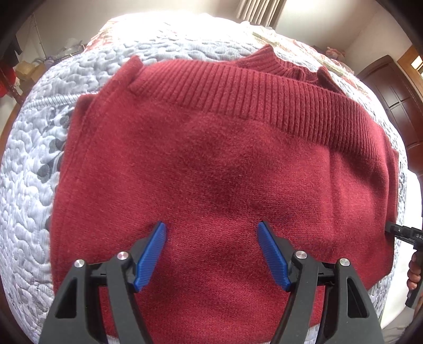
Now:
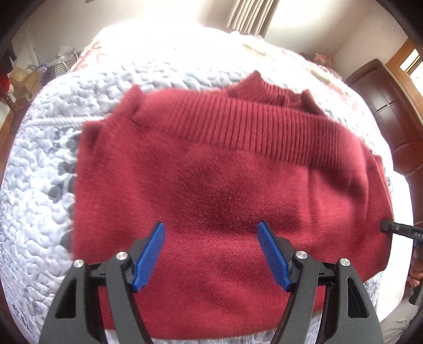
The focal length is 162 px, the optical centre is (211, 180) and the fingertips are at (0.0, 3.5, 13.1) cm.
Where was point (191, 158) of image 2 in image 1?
[193, 128]
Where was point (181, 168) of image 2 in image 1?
[180, 139]
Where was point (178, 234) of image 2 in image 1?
[172, 220]
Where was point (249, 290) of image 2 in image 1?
[258, 294]
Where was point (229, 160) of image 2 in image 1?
[240, 130]
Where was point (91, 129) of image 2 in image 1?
[83, 101]
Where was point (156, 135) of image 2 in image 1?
[154, 103]
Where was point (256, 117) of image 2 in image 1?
[271, 87]
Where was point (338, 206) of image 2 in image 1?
[360, 197]
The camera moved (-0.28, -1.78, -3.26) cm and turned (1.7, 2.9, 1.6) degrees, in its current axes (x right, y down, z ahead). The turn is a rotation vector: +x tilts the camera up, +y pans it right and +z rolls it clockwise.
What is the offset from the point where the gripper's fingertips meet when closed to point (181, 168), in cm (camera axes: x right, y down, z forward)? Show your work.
Match in image 1: (180, 139)
Lens distortion: small
Without the rotation = (180, 139) rotated by (-1.7, -2.9, -1.6) degrees = (171, 145)
Parallax in y = 145 - 168 = -23 px
Pixels from centre = 145 - 180 = -35 px
Depth = (focal length × move down - pixels from centre × move ahead) / parallax = (162 × (-1.78) - (-35) × (-3.26)) / (-23) = (-288.36 - 114.1) / (-23) = -402.46 / (-23) = 17.5 cm
Right of the camera = (x - centre x) × depth / focal length = (181 - 211) × 17.5 / 162 = -3.2 cm
Down from the camera = (y - centre y) × depth / focal length = (168 - 180) × 17.5 / 162 = -1.3 cm
Offset = (right, down, depth) - fingertips = (-3.2, -1.3, 17.5) - (0.0, 3.5, 13.1) = (-3.2, -4.8, 4.4) cm
Between the fingers? no
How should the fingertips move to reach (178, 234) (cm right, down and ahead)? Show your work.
Match in image 1: (172, 220)
Lens distortion: small
Without the rotation = (172, 220) rotated by (-1.7, -2.9, -1.6) degrees = (164, 227)
Parallax in x = 164 - 178 = -14 px
Pixels from centre = 164 - 211 = -47 px
Depth = (focal length × move right - pixels from centre × move ahead) / parallax = (162 × (-0.28) - (-47) × (-3.26)) / (-14) = (-45.36 - 153.22) / (-14) = -198.58 / (-14) = 14.2 cm
Right of the camera ≈ -3.1 cm
Down from the camera ≈ 4.9 cm
Offset = (right, down, depth) - fingertips = (-3.1, 4.9, 14.2) - (0.0, 3.5, 13.1) = (-3.1, 1.4, 1.1) cm
Between the fingers? maybe
